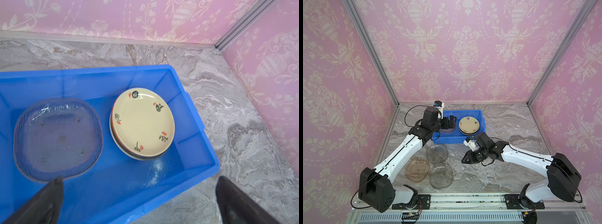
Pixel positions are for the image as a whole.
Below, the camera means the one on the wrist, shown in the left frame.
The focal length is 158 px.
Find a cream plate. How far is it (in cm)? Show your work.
Pixel: (144, 119)
Opposite edges: (142, 88), (142, 160)
Span in pixels = 160 - 88 = 72 px
Real span ≈ 15.7 cm
Depth = focal length * real span / span in pixels = 158 * 15.7 / 72 = 34.5 cm
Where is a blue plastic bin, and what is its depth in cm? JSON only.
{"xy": [74, 71], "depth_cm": 28.5}
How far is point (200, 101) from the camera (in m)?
0.527
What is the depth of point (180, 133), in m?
0.386
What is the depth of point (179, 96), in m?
0.374
